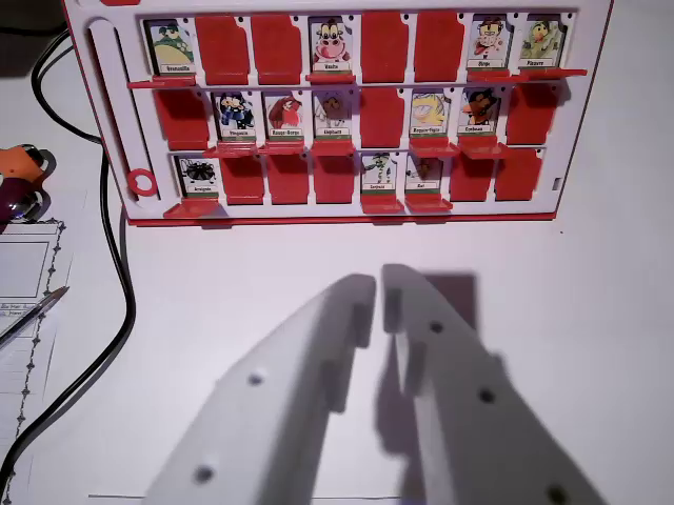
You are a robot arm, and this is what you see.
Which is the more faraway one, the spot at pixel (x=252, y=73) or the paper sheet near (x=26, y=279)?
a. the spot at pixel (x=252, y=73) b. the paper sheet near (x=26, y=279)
b.
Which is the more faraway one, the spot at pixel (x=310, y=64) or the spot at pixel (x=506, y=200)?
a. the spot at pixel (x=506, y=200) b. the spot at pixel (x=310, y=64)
a.
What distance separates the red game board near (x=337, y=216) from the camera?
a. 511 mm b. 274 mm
b.
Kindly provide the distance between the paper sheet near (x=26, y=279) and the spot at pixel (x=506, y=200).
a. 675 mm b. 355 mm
b.
